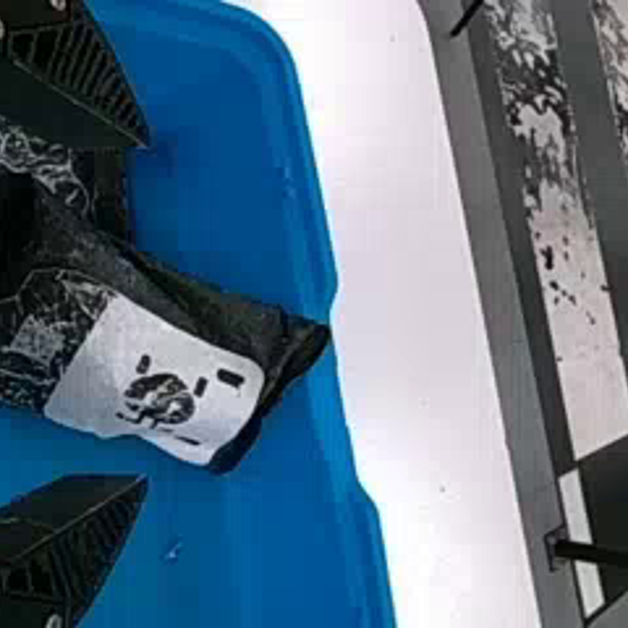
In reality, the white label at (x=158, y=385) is 0.041 meters wide.
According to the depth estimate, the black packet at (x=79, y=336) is 0.190 meters from the camera.
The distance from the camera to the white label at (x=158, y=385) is 0.203 meters.
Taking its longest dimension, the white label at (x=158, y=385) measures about 0.064 meters.
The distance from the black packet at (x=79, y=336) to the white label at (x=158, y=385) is 0.031 meters.
